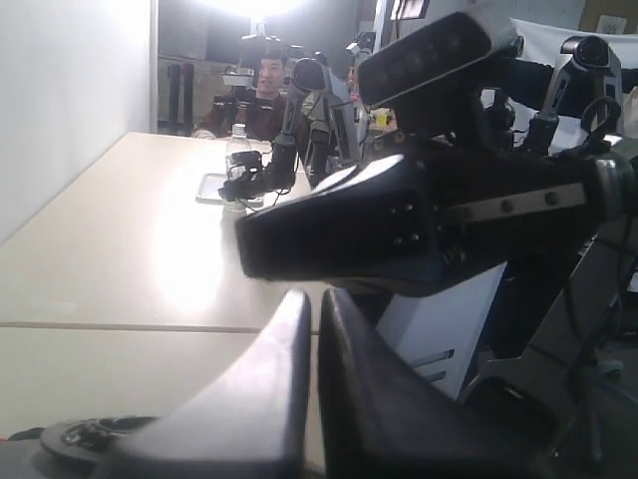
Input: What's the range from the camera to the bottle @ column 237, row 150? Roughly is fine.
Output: About 1063 mm from the camera.
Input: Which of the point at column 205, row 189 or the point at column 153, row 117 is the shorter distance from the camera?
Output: The nearer one is the point at column 205, row 189.
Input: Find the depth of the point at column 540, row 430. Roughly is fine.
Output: 419 mm.
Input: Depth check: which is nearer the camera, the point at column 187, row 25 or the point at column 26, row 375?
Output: The point at column 26, row 375 is nearer the lens.
